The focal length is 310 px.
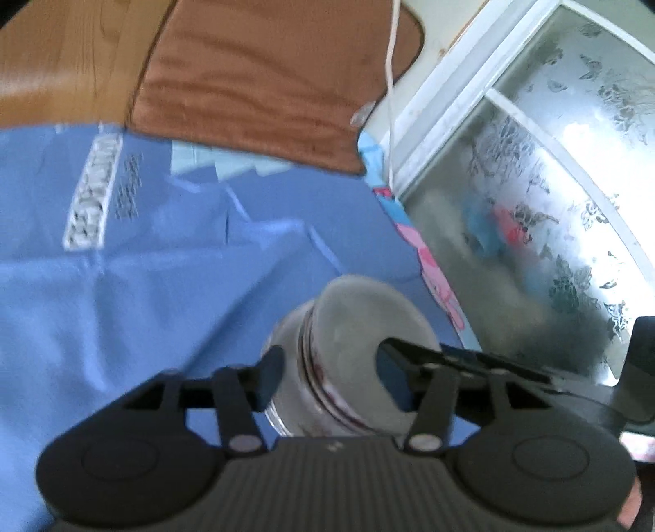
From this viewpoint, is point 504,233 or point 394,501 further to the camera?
point 504,233

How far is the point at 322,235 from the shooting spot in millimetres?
284

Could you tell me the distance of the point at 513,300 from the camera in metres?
0.422

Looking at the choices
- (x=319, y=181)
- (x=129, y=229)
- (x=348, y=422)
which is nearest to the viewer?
(x=348, y=422)

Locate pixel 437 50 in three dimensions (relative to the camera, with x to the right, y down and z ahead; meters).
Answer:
(0.178, -0.399, 0.396)

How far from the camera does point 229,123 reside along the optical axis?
1.146 feet

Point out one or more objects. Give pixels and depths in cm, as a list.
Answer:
- blue sheet (143, 266): 18.0 cm

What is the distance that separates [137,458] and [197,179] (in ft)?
0.897

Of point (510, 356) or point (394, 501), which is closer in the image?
point (394, 501)

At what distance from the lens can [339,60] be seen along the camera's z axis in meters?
0.354

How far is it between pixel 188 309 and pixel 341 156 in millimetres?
361

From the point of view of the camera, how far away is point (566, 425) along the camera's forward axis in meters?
0.051

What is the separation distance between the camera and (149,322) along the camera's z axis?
16.2 cm

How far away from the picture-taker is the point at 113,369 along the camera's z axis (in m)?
0.134

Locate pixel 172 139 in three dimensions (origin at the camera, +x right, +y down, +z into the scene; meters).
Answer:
(-0.186, -0.162, 0.285)

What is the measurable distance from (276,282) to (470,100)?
46.6 centimetres

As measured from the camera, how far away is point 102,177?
20.5 centimetres

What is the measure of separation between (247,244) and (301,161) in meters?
0.193
